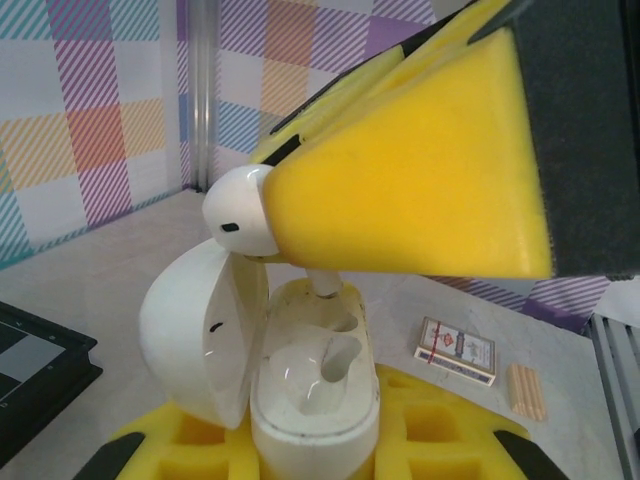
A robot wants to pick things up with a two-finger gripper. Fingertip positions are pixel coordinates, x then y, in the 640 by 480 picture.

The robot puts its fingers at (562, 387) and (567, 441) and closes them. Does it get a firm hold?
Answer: No

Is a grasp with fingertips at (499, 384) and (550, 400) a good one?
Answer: Yes

